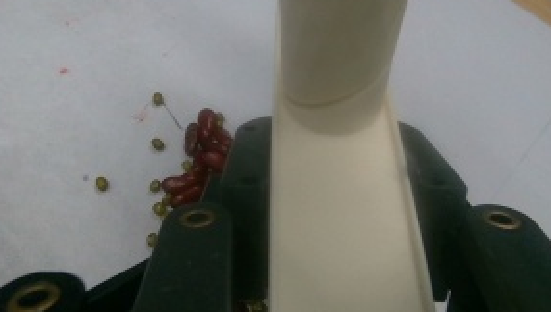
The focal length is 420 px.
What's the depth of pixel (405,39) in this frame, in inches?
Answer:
10.5 in or so.
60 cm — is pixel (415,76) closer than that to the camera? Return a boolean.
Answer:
true
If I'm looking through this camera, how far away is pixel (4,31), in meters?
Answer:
Looks like 0.201 m.
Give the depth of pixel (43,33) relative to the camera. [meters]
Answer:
0.206 m from the camera.
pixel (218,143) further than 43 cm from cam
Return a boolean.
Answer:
false
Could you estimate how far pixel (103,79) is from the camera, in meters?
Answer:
The depth is 0.197 m.
